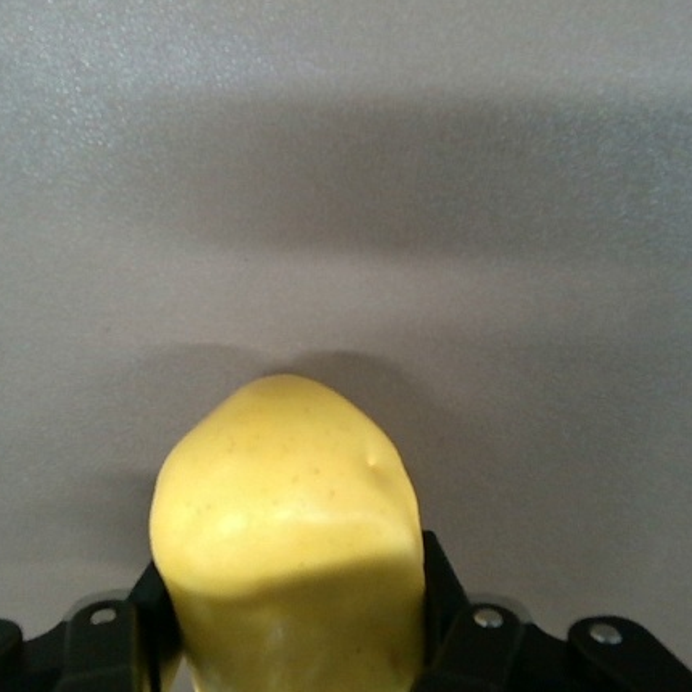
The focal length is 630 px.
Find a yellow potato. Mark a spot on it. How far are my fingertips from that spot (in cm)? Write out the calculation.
Where the fingertips would meet: pixel (305, 587), depth ≈ 16.4 cm
Yellow potato: pixel (287, 530), depth ≈ 11.3 cm
Ahead = object depth - fingertip depth = 11.3 - 16.4 = -5.1 cm
Right of the fingertips ≈ 0.0 cm
Down from the fingertips ≈ -3.0 cm
Total distance = sqrt(ahead^2 + right^2 + down^2) = sqrt((-5.1)^2 + 0.0^2 + (-3.0)^2) = 5.9 cm
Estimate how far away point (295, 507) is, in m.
0.11
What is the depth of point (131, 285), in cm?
13.6
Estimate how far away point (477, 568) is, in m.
0.16
